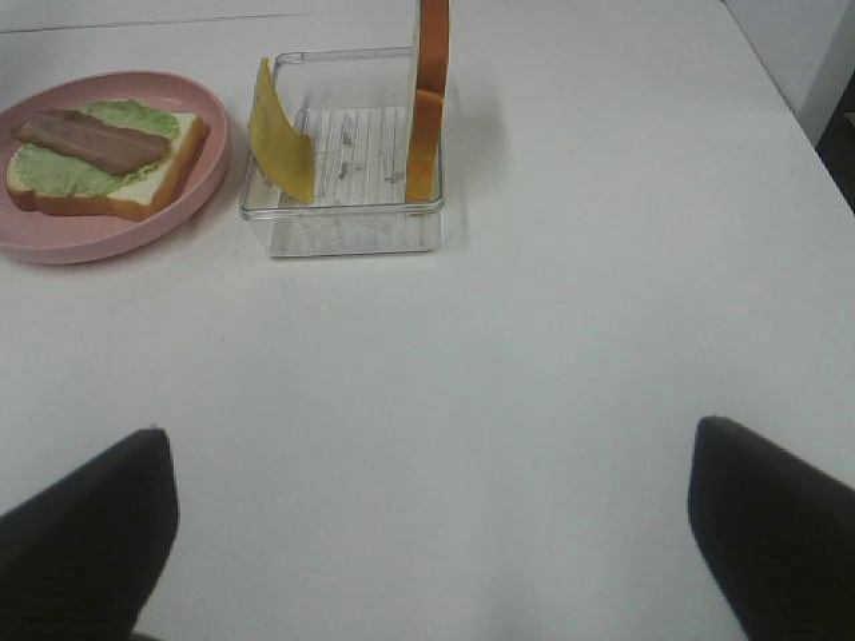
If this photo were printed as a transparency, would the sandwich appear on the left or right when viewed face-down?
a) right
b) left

a

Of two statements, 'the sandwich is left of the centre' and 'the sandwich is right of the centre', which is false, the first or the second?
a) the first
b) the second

b

